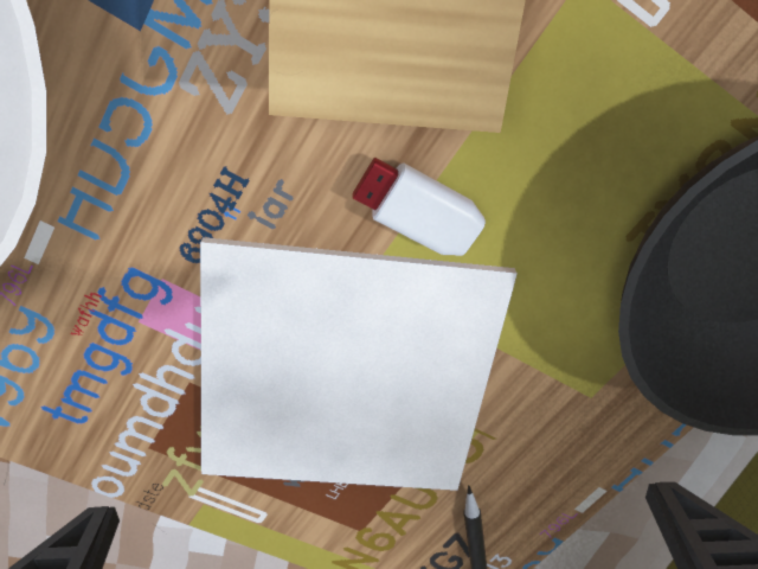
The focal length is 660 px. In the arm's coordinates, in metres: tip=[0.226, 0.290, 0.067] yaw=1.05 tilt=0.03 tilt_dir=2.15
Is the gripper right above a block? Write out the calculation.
Block: pixel (393, 61)
Going straight down, the gripper lands at: (368, 246)
Gap right in the image ≈ 0.006 m
Gap up in the image ≈ 0.067 m
Image right, in the arm's axes = (cos(yaw), sin(yaw)) = (cos(1.05), sin(1.05)) = (0.498, 0.867)
Image up, in the arm's axes = (-sin(yaw), cos(yaw)) = (-0.867, 0.498)
Move = gap right × image right + gap up × image up = 0.006 × (0.498, 0.867) + 0.067 × (-0.867, 0.498) = (-0.055, 0.039) m
Target = tip + move = (0.226, 0.290) + (-0.055, 0.039) = (0.171, 0.329) m
Length of the move = √((-0.055)² + 0.039²) = 0.067 m
Lined up (within 0.02 m)? 0.067 ≥ 0.02, so no
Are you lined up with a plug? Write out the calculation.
Plug: pixel (419, 208)
Going straight down, the gripper lands at: (368, 246)
Gap right in the image ≈ 0.015 m
Gap up in the image ≈ 0.018 m
Image right, in the arm's axes = (cos(yaw), sin(yaw)) = (cos(1.05), sin(1.05)) = (0.498, 0.867)
Image up, in the arm's axes = (-sin(yaw), cos(yaw)) = (-0.867, 0.498)
Move = gap right × image right + gap up × image up = 0.015 × (0.498, 0.867) + 0.018 × (-0.867, 0.498) = (-0.008, 0.022) m
Target = tip + move = (0.226, 0.290) + (-0.008, 0.022) = (0.218, 0.312) m
Length of the move = √((-0.008)² + 0.022²) = 0.023 m
Lined up (within 0.02 m)? 0.023 ≥ 0.02, so no
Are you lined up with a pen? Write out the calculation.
Pen: pixel (474, 532)
Going straight down, the gripper lands at: (368, 246)
Gap right in the image ≈ 0.038 m
Gap up in the image ≈ -0.135 m
Image right, in the arm's axes = (cos(yaw), sin(yaw)) = (cos(1.05), sin(1.05)) = (0.498, 0.867)
Image up, in the arm's axes = (-sin(yaw), cos(yaw)) = (-0.867, 0.498)
Move = gap right × image right + gap up × image up = 0.038 × (0.498, 0.867) + (-0.135) × (-0.867, 0.498) = (0.136, -0.034) m
Target = tip + move = (0.226, 0.290) + (0.136, -0.034) = (0.362, 0.256) m
Length of the move = √(0.136² + (-0.034)²) = 0.140 m
Lined up (within 0.02 m)? 0.140 ≥ 0.02, so no
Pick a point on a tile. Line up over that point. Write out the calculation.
Tile: pixel (344, 363)
Going straight down, the gripper lands at: (368, 246)
Gap right in the image ≈ -0.011 m
Gap up in the image ≈ -0.045 m
Image right, in the arm's axes = (cos(yaw), sin(yaw)) = (cos(1.05), sin(1.05)) = (0.498, 0.867)
Image up, in the arm's axes = (-sin(yaw), cos(yaw)) = (-0.867, 0.498)
Move = gap right × image right + gap up × image up = -0.011 × (0.498, 0.867) + (-0.045) × (-0.867, 0.498) = (0.034, -0.032) m
Target = tip + move = (0.226, 0.290) + (0.034, -0.032) = (0.260, 0.258) m
Length of the move = √(0.034² + (-0.032)²) = 0.047 m
Lined up already (within 0.02 m)? 0.047 ≥ 0.02, so no
